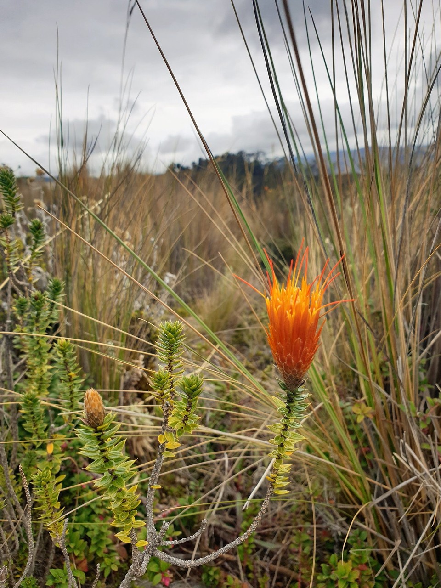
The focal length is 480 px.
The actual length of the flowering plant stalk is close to 11 centimeters.
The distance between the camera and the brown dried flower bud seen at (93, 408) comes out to 19 centimeters.
